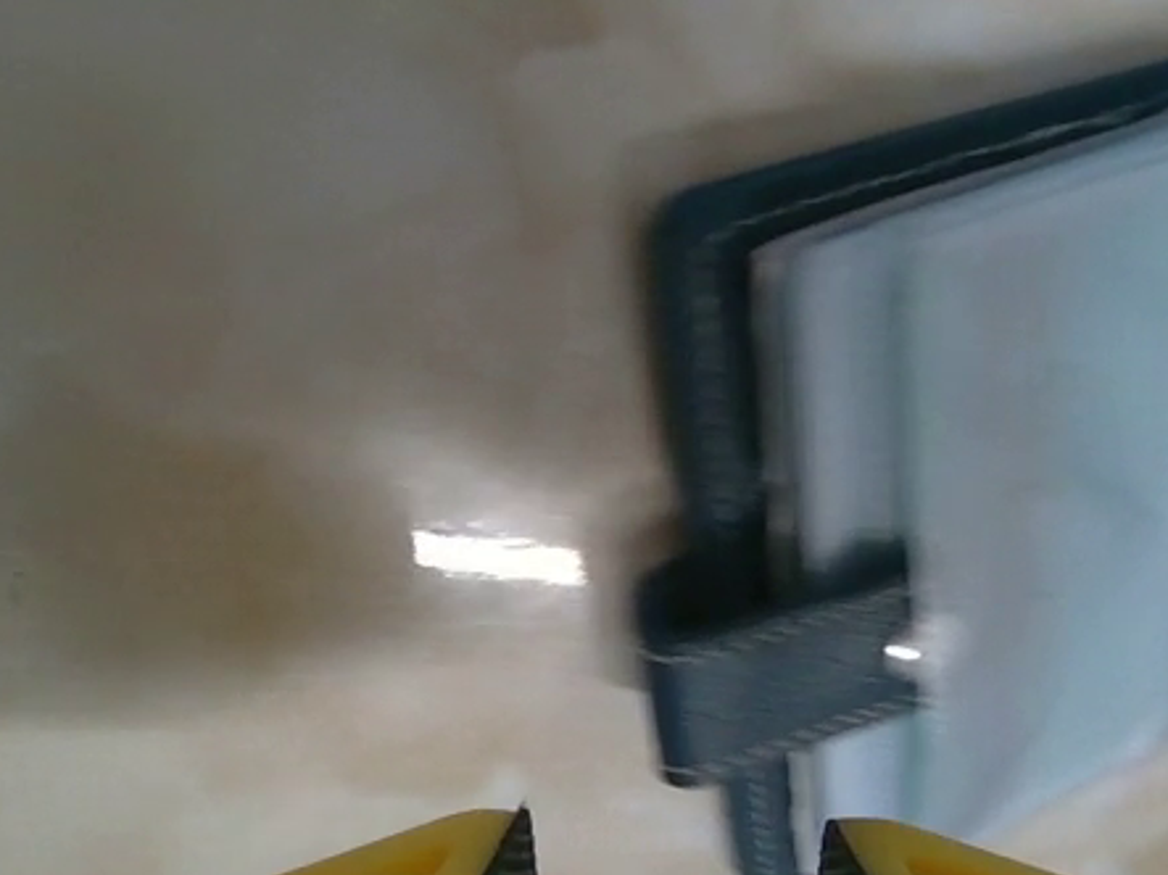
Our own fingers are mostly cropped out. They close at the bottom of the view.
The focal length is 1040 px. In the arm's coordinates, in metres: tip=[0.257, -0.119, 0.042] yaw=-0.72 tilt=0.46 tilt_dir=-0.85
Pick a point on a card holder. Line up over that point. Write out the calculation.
Card holder: pixel (768, 660)
Spot straight below the gripper: (563, 671)
Error right in the picture: about 0.018 m
Error up in the picture: about 0.007 m
Picture right, in the arm's axes = (cos(yaw), sin(yaw)) = (cos(-0.72), sin(-0.72)) = (0.752, -0.659)
Picture up, in the arm's axes = (-sin(yaw), cos(yaw)) = (0.659, 0.752)
Move = error right * picture right + error up * picture up = 0.018 * (0.752, -0.659) + 0.007 * (0.659, 0.752) = (0.018, -0.007) m
Goal = tip + move = (0.257, -0.119) + (0.018, -0.007) = (0.275, -0.126) m
Distance to move = sqrt(0.018^2 + (-0.007)^2) = 0.019 m
Already lined up (within 0.02 m)? 0.019 < 0.02, so yes
